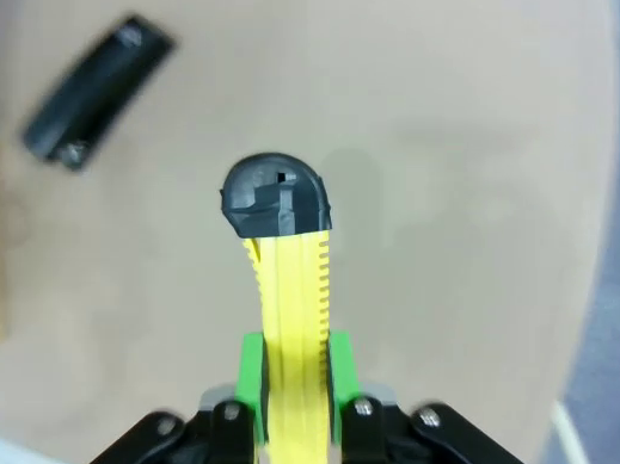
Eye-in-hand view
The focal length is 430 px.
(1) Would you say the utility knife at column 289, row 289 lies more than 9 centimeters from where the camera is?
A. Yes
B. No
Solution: A.
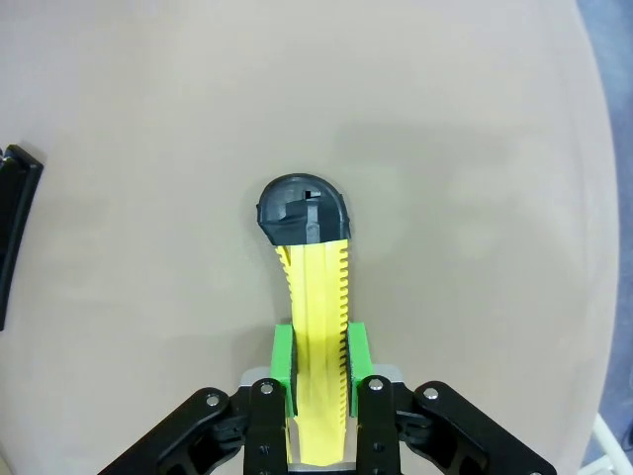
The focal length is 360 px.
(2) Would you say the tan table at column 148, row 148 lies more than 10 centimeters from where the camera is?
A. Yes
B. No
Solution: A.
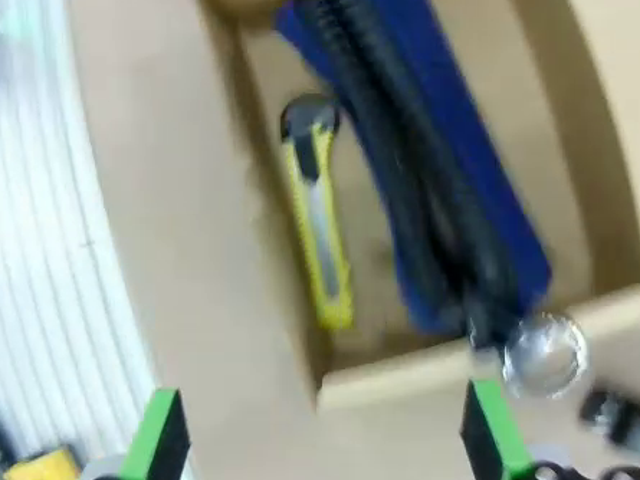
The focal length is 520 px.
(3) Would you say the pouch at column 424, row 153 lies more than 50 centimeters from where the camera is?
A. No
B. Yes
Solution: A.
